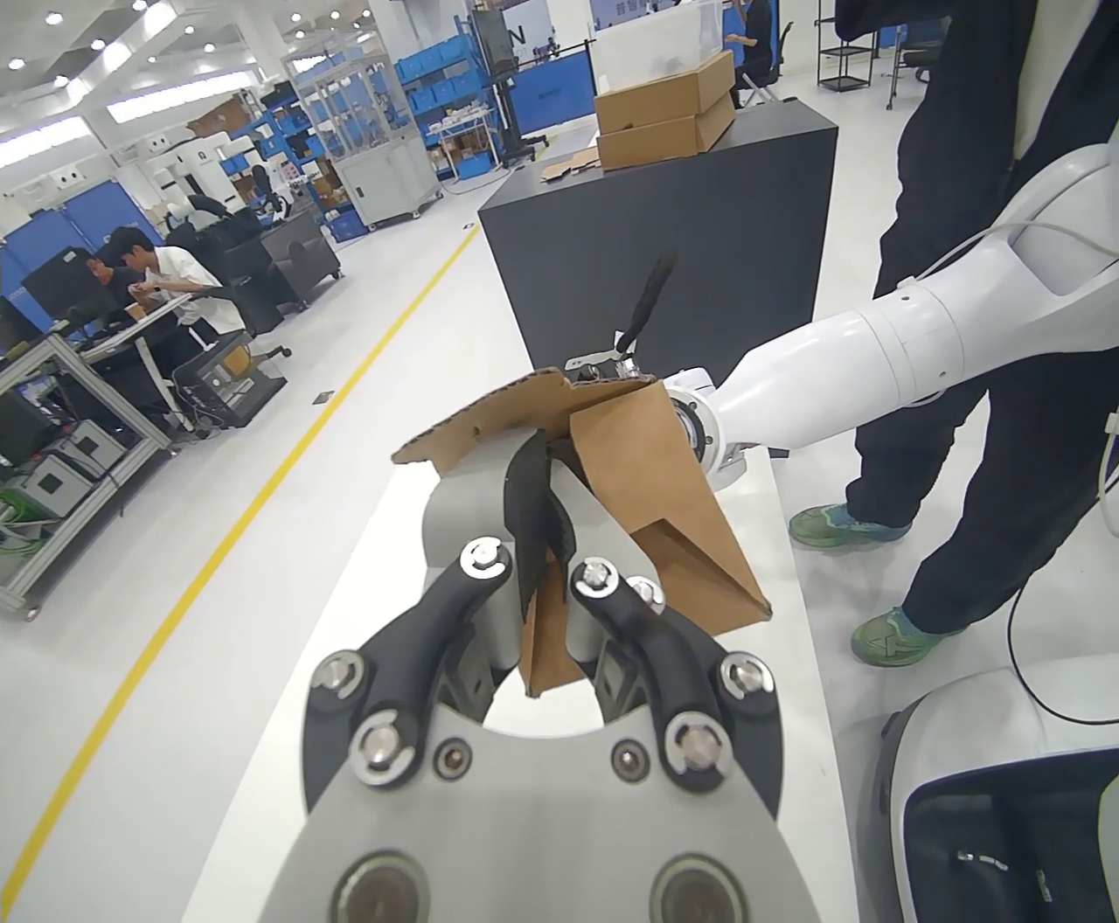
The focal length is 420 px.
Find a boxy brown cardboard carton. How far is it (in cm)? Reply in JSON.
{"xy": [685, 94], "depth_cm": 71.8}
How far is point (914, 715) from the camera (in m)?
0.613
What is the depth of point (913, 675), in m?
0.857
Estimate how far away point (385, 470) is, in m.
1.843
